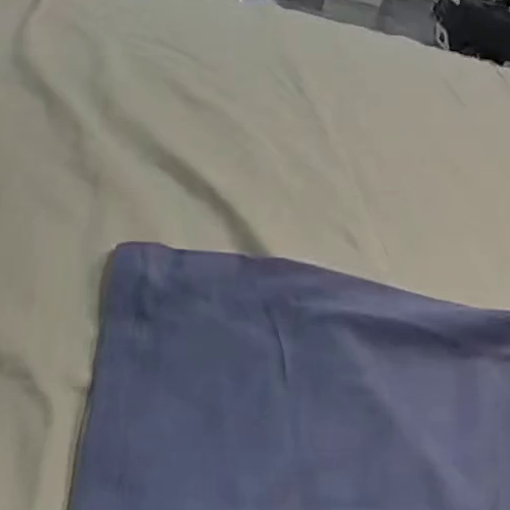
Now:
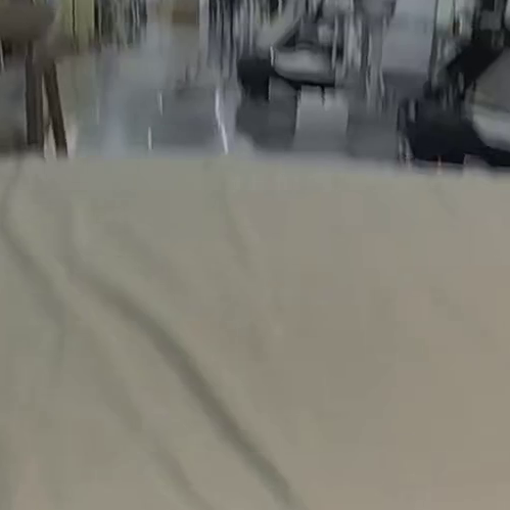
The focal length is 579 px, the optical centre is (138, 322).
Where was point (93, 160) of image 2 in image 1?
out of view
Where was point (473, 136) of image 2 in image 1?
out of view
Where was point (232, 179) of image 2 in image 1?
[291, 35]
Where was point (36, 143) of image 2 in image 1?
out of view
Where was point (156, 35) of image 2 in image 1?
out of view
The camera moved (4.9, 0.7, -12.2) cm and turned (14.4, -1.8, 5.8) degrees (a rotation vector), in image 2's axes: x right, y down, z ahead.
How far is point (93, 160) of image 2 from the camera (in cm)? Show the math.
Same point in image 1: out of view, so can't triangulate
Depth ≈ 99.9 cm
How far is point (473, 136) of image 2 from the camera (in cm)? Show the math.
Same point in image 1: out of view, so can't triangulate
Depth ≈ 228.6 cm
